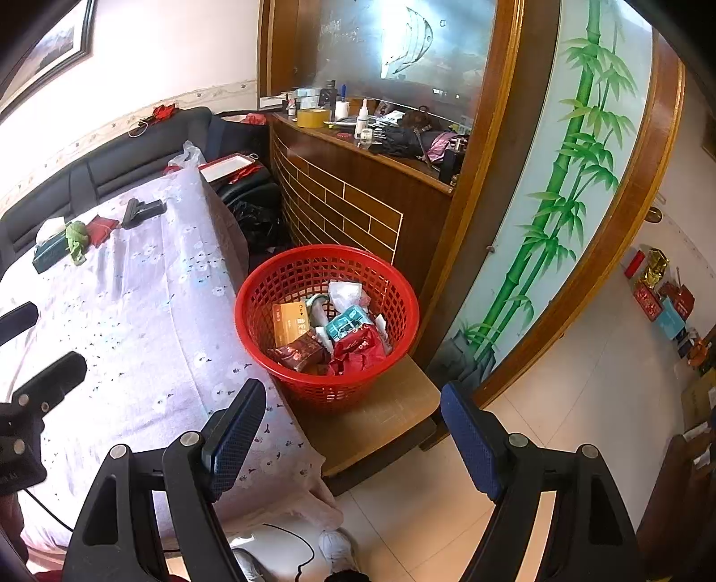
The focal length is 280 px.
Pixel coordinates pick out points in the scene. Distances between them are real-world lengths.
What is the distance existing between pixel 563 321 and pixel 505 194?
0.883 feet

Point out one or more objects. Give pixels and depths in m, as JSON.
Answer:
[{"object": "table", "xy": [148, 323], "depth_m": 0.304}, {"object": "basket", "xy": [327, 323], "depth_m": 0.385}, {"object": "wooden stool", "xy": [385, 425], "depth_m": 0.400}]

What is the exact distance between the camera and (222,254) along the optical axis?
0.415m

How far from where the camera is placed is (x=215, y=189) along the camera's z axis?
102.2 centimetres

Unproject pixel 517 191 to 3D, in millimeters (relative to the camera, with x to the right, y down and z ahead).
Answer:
(329, -237, 444)

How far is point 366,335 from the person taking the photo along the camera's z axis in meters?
0.315

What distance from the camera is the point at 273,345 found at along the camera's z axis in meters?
0.333

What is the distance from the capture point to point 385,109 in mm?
644

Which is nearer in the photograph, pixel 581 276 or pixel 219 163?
pixel 581 276

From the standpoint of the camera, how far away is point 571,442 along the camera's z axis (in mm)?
898

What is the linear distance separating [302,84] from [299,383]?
1.340 metres

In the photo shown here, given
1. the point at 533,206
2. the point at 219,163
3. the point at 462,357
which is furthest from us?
the point at 219,163

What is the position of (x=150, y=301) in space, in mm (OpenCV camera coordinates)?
(-302, -12, 328)

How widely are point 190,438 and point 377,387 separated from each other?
1.236 ft

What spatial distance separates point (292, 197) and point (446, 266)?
0.724 meters

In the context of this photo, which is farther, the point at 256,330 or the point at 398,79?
the point at 398,79

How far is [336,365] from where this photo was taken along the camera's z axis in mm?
317

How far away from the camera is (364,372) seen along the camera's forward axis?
248 mm
